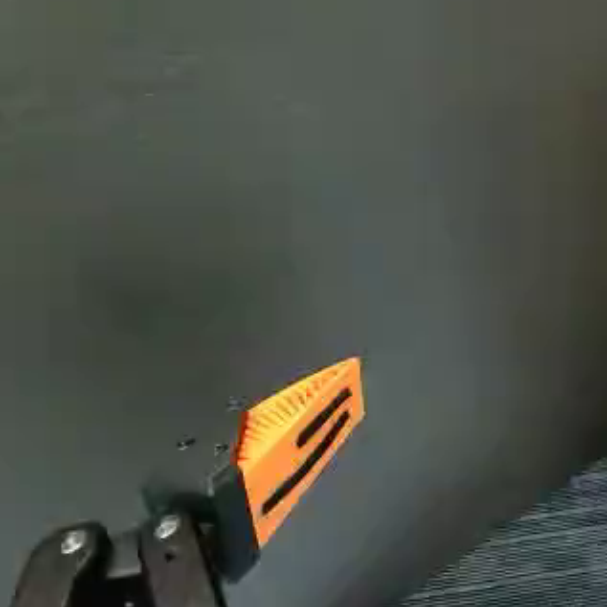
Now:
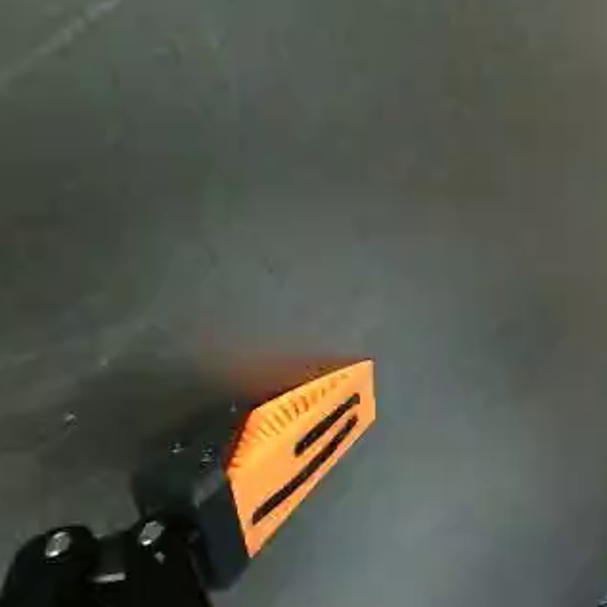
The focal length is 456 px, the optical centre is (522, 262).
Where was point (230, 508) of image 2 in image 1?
on the gripper
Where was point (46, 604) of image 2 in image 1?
on the gripper
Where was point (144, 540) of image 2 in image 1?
on the gripper
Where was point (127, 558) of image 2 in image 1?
on the gripper
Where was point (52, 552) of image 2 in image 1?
on the gripper
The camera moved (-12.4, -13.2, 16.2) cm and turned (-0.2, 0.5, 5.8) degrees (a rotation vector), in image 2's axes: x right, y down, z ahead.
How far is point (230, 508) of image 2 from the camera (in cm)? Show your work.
Match in image 1: it moves with the camera, so can't triangulate
Depth by eye ≈ 11.3 cm
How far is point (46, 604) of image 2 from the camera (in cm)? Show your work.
Match in image 1: it moves with the camera, so can't triangulate
Depth by eye ≈ 8.5 cm
